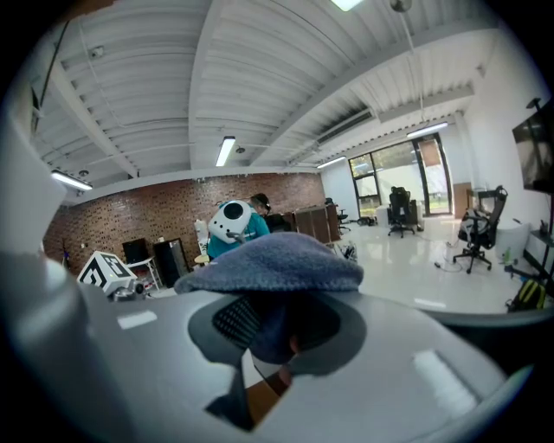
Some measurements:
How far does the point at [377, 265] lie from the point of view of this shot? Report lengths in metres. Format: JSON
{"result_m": 1.79}
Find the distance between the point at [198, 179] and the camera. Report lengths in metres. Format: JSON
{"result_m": 3.15}
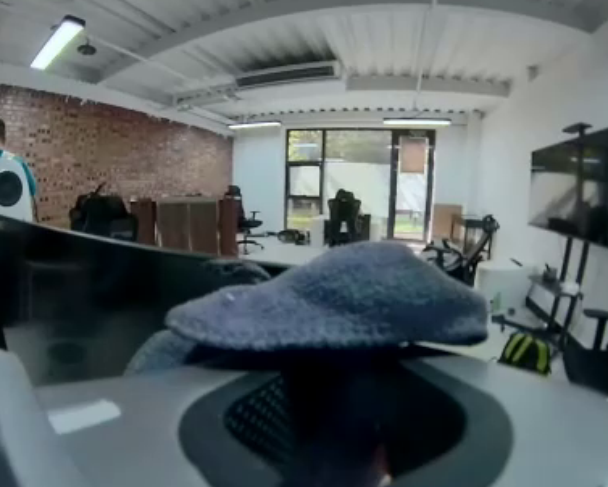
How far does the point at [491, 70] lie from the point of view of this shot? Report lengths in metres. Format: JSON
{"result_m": 2.09}
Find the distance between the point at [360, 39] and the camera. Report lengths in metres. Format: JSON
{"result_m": 2.10}
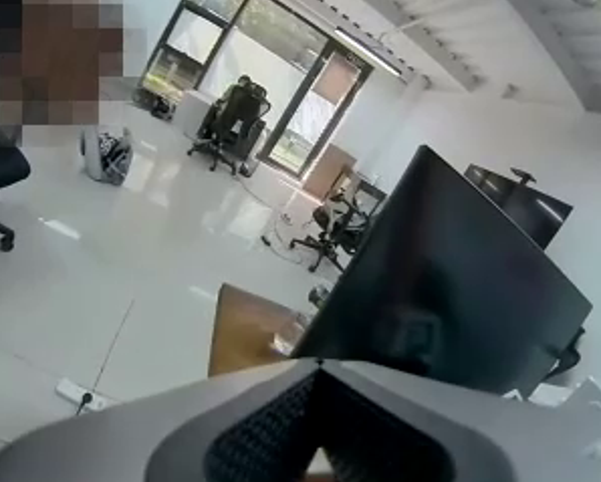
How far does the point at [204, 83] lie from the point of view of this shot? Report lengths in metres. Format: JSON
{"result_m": 4.73}
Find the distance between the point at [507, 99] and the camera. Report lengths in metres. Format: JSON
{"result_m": 2.96}
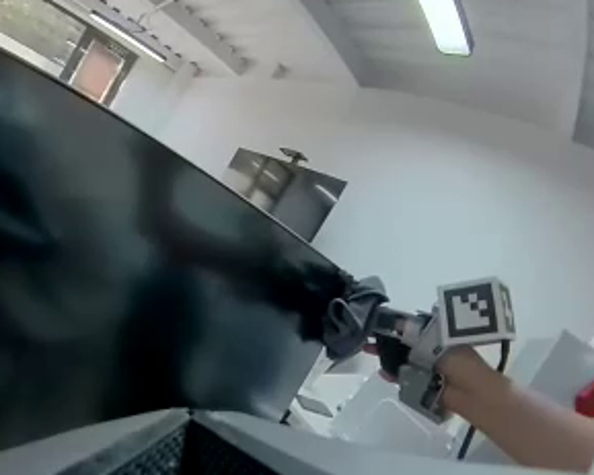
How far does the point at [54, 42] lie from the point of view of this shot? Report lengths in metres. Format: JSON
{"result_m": 3.30}
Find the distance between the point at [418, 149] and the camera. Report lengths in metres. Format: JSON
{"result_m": 2.41}
